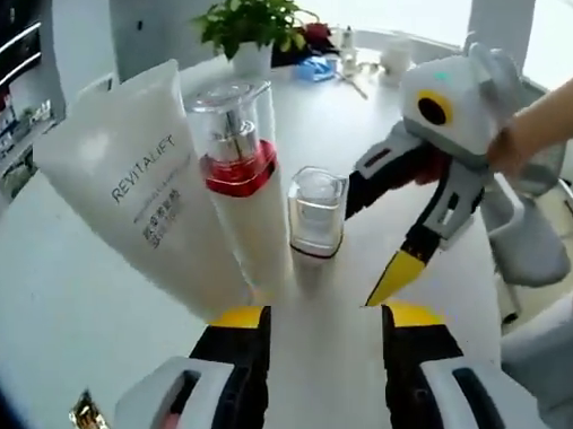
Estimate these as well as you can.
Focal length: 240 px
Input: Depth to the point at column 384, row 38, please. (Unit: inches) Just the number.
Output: 56.1
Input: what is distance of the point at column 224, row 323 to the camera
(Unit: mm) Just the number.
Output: 95
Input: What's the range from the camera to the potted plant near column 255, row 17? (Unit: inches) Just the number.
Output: 21.4
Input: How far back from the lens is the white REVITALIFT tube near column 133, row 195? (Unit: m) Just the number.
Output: 0.063
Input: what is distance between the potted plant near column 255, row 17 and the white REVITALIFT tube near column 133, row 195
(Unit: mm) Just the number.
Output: 765
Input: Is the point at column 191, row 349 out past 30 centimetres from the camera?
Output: No
